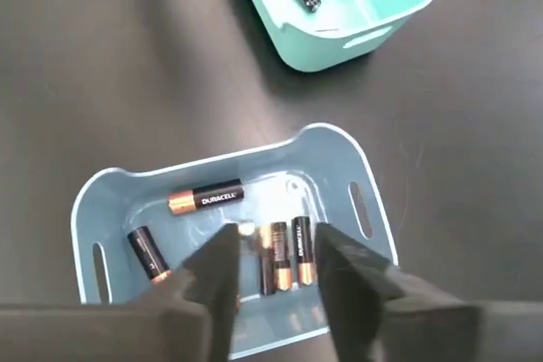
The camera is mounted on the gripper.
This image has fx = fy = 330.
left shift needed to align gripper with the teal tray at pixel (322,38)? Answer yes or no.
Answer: no
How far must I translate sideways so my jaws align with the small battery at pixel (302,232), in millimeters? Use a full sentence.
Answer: Relative to the jaws, the side-to-side position of the small battery at pixel (302,232) is 29mm to the right.
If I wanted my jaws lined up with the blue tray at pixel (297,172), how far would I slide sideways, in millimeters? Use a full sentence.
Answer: With respect to the gripper tips, the lateral displacement of the blue tray at pixel (297,172) is 27mm to the right.
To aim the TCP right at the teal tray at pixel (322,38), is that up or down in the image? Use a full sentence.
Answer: In image space, the end effector points at the teal tray at pixel (322,38) after moving up.
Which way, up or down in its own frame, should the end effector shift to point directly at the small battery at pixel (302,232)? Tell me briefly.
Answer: You'd move down.
